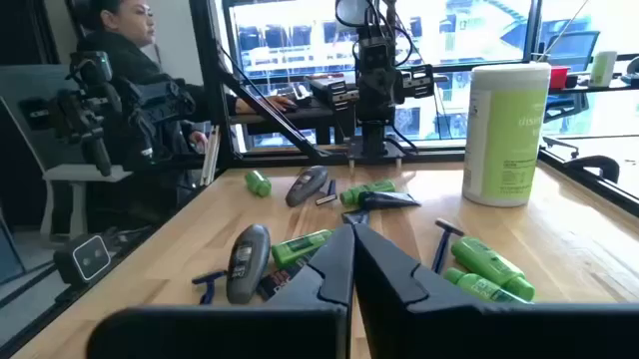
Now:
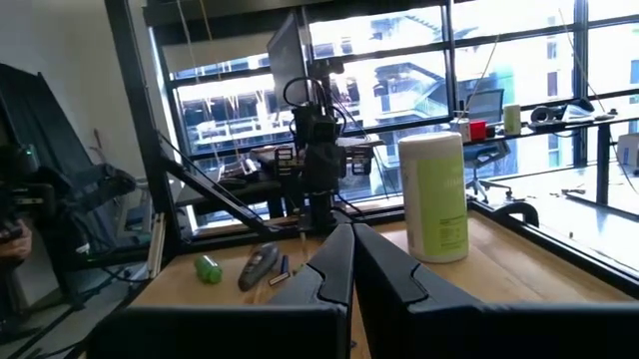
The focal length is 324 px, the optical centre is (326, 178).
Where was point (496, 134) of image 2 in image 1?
[578, 84]
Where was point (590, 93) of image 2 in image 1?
out of view
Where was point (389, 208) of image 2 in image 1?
[447, 147]
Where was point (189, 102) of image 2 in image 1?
[243, 25]
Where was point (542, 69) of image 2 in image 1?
out of view
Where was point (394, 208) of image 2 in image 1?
[452, 148]
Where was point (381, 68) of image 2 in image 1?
[452, 1]
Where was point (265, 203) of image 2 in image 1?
[313, 131]
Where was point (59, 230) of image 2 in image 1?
[126, 132]
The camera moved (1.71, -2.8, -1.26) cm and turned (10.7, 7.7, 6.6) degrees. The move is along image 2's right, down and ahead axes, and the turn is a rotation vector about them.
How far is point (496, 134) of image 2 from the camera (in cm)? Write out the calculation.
In image 1: (578, 84)
Lens distortion: small
Corrected for the turn = (578, 84) rotated by (-10.7, -7.7, -6.6) degrees = (499, 130)
Shift in y = 130 − 134 = -4 px, too small to triangulate
Depth ≈ 237.1 cm
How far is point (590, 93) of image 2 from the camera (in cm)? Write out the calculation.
In image 1: out of view, so can't triangulate
Depth ≈ 356.6 cm
